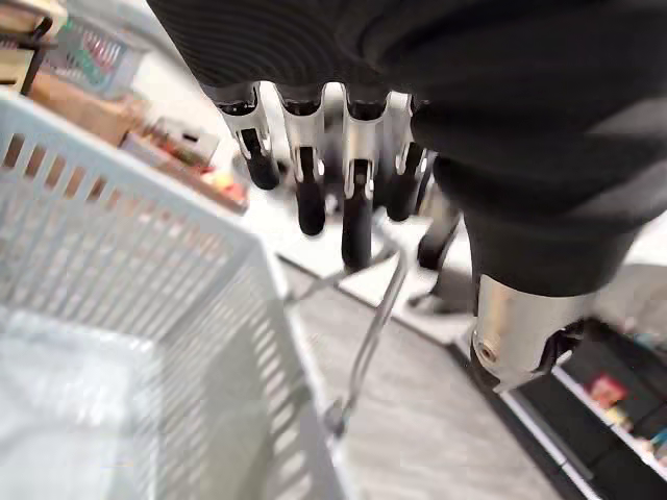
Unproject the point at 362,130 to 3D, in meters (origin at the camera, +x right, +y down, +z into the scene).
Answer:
(0.009, -0.055, 0.135)

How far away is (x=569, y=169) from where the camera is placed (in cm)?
6.7

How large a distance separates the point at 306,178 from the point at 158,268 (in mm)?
245

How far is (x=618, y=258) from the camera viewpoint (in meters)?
0.10

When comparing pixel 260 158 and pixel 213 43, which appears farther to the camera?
pixel 260 158

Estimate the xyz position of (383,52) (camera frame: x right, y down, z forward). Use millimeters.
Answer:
(8, -40, 60)

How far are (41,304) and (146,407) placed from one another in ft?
0.48

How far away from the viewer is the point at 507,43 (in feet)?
0.16

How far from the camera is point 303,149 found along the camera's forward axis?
15.5 centimetres

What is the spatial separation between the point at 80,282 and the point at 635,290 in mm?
447

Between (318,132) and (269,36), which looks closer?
(269,36)

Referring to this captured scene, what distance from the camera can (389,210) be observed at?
205mm

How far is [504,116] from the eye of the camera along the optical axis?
66 millimetres

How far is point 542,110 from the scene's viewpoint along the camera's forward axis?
0.06 meters

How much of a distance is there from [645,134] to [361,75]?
6.2 cm

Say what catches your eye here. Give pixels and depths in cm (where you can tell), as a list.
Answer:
- handle (384, 310)
- basket wall (137, 271): 32.9 cm

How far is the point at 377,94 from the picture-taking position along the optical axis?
0.12m

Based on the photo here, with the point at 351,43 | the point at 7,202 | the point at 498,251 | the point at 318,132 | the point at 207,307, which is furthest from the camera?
the point at 207,307
